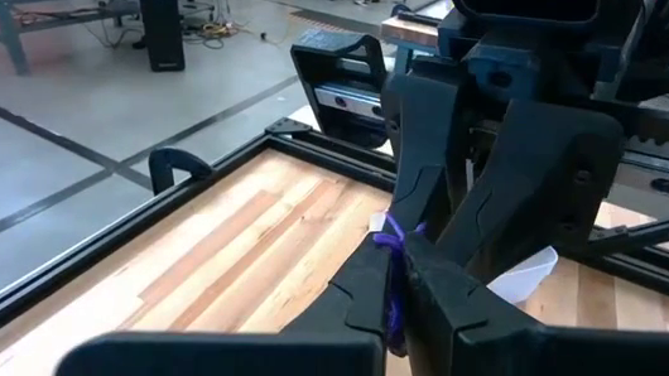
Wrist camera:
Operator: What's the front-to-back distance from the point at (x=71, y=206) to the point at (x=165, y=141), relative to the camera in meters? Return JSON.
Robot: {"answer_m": 0.53}
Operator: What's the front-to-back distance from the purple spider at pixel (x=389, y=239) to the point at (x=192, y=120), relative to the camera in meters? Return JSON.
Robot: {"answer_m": 2.58}
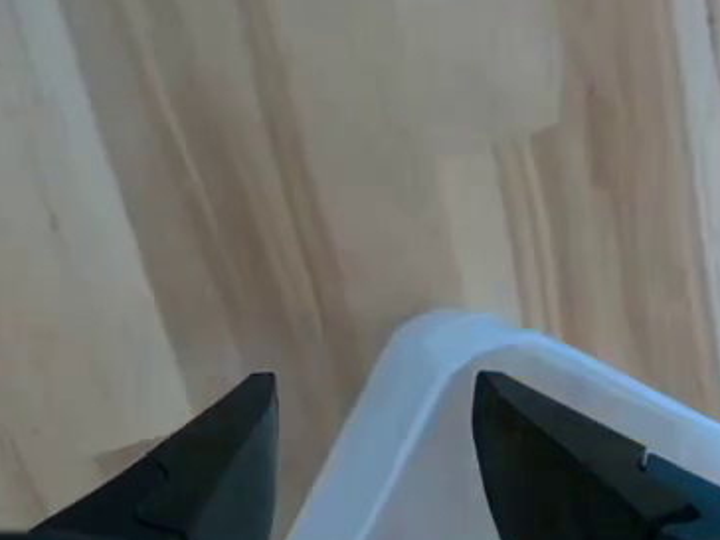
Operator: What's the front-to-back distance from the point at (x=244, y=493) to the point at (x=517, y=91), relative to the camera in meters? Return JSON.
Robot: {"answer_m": 0.11}
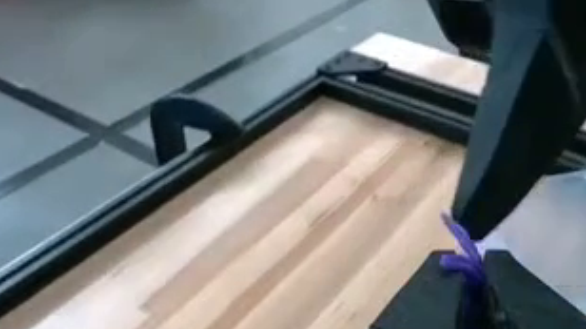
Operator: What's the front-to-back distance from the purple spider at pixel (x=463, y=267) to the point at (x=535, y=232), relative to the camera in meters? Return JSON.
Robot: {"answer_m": 0.41}
